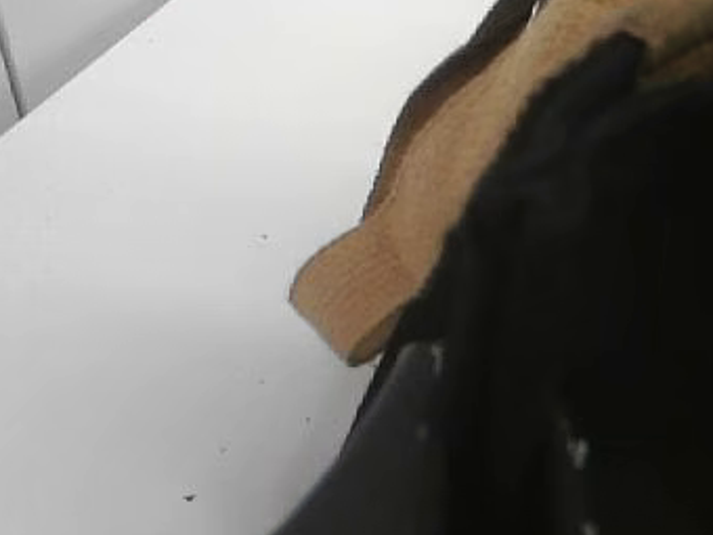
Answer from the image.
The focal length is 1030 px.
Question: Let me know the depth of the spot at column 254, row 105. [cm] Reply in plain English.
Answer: The camera sees the spot at column 254, row 105 at a depth of 48.3cm.

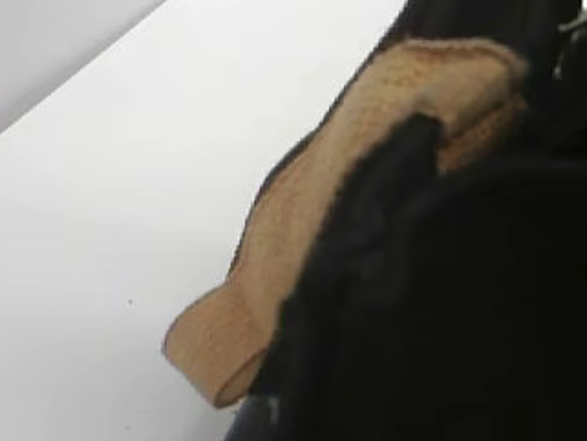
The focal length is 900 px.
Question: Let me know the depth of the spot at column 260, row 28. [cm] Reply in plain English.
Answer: The camera sees the spot at column 260, row 28 at a depth of 67.0cm.

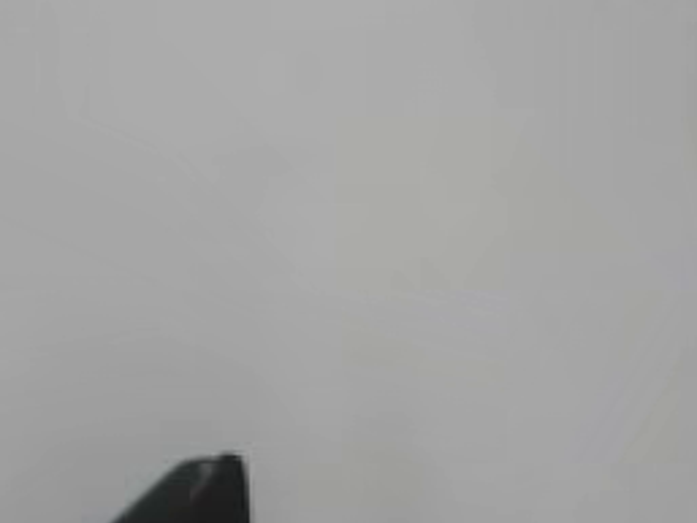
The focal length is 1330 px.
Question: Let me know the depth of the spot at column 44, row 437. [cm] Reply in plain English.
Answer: The camera sees the spot at column 44, row 437 at a depth of 39.3cm.

